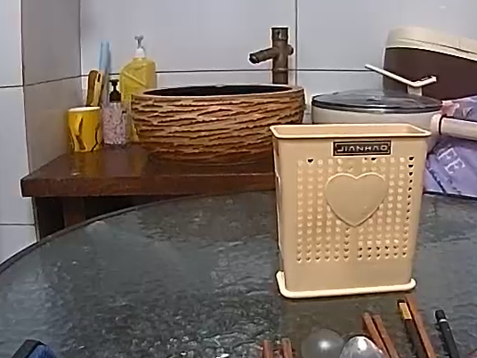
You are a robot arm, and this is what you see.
Prompt: What's the camera depth reading for the cream perforated utensil holder?
[1] 0.25 metres
[2] 0.49 metres
Response: 2

Prompt: Let me know the depth of the black chopstick at x=442, y=325.
[1] 0.20 metres
[2] 0.44 metres
Response: 2

Prompt: Work out how far the cream perforated utensil holder at x=349, y=181 is from the black chopstick at x=442, y=325.
[1] 1.57 metres
[2] 0.72 metres
[3] 0.15 metres
[4] 0.33 metres
Response: 3

Prompt: For a 0.3 metres opening, is the cream perforated utensil holder narrow enough?
[1] No
[2] Yes
Response: 2

